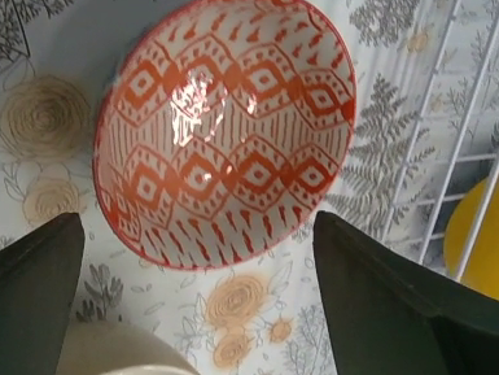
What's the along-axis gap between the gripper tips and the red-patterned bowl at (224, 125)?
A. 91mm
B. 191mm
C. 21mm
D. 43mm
A.
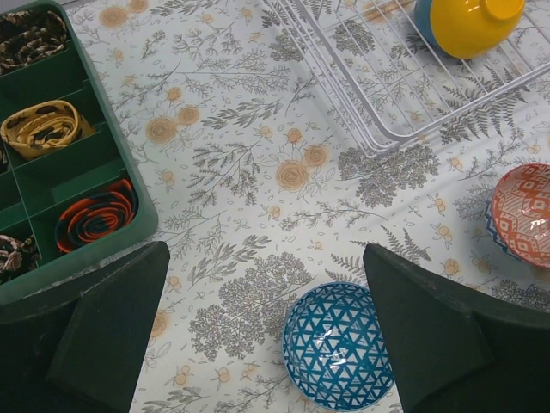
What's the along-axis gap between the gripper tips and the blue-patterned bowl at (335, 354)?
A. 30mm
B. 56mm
A.
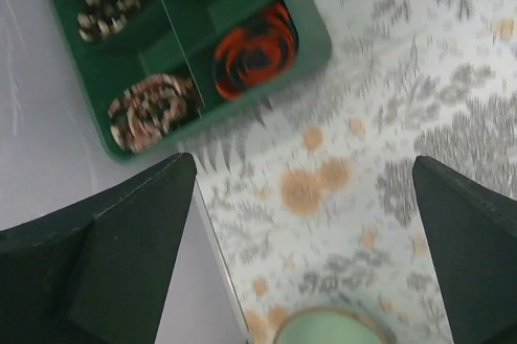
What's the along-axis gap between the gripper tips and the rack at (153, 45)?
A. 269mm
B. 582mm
A.
